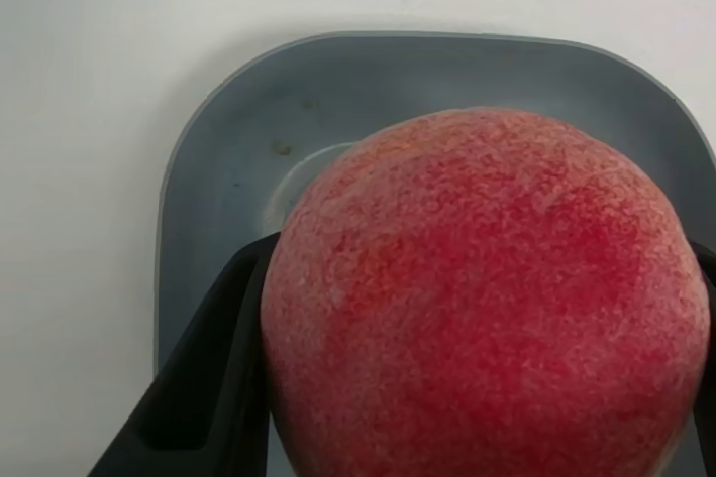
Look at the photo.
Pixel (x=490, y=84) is 1.5 cm above the table.
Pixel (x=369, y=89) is 1.5 cm above the table.
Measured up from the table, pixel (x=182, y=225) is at 1.6 cm.
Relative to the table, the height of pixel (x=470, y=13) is 0.0 cm.
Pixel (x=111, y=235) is 0.0 cm above the table.
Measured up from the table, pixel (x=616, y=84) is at 2.0 cm.
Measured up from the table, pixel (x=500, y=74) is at 1.7 cm.
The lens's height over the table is 17.6 cm.
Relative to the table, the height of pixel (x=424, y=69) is 1.8 cm.
